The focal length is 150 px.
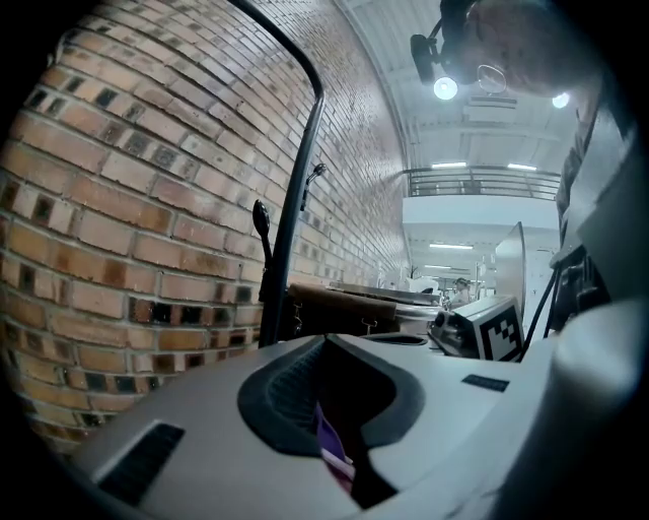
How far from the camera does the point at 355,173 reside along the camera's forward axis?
0.93 metres

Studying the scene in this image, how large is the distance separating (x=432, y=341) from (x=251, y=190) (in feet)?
1.63

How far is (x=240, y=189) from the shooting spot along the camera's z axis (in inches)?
13.85

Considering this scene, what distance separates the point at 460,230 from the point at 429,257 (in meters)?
1.55

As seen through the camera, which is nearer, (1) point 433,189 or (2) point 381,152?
(2) point 381,152

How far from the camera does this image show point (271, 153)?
1.350 ft

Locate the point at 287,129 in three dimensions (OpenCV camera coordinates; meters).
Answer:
(-0.136, -0.469, 0.446)

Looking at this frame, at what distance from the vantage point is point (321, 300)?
1.132 feet

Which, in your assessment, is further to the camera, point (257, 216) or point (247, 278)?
point (247, 278)

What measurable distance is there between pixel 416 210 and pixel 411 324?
11.674 ft

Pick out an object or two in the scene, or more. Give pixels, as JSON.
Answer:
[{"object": "purple strip", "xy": [328, 437]}]

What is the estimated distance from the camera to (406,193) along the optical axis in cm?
344.0

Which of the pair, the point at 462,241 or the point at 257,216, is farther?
the point at 462,241

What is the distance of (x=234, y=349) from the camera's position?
35.6 centimetres

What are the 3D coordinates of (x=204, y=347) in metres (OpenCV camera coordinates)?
(-0.296, 0.216, 0.287)

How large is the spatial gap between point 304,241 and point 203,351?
1.549 feet

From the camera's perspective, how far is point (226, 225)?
0.33 meters

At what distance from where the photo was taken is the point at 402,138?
3466 millimetres
